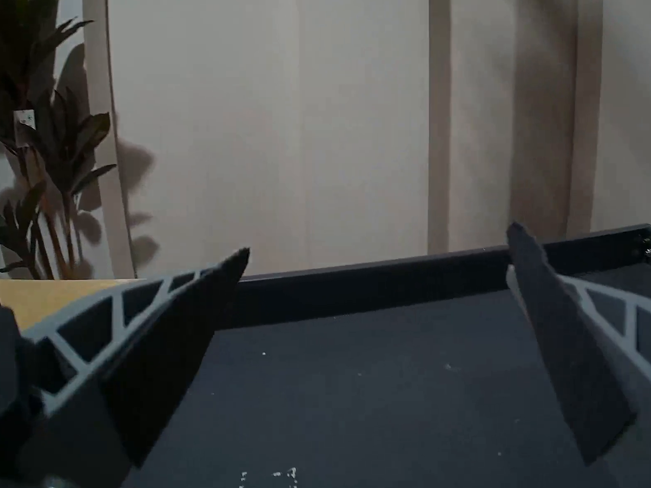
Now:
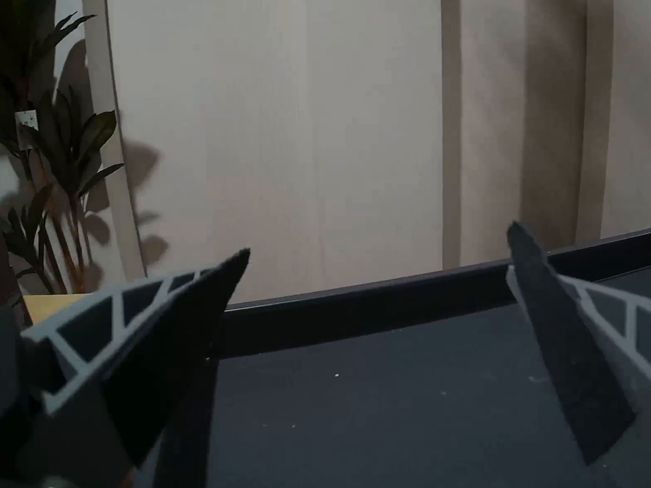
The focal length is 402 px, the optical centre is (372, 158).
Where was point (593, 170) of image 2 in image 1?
[581, 184]
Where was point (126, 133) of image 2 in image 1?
[121, 135]
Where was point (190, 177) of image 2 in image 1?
[182, 180]
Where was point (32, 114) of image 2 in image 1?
[29, 113]
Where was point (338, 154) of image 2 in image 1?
[325, 161]
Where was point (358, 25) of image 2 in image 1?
[347, 36]
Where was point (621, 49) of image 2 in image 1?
[610, 65]
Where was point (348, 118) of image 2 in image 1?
[336, 126]
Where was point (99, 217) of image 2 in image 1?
[91, 215]
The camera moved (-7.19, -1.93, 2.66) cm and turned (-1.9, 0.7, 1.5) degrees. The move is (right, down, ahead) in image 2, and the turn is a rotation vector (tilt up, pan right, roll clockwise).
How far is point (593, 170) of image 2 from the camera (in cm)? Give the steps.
In image 1: (581, 184)
Lens distortion: too large to triangulate
Depth: about 183.8 cm
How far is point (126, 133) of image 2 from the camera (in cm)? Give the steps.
In image 1: (121, 135)
Lens distortion: too large to triangulate
Depth: about 156.8 cm
